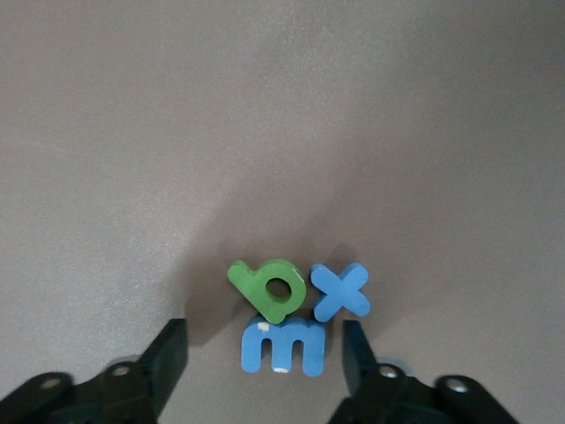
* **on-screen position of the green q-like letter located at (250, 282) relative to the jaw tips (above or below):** Above.
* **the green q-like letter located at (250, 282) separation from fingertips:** 0.039m.
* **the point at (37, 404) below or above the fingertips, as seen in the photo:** Below.
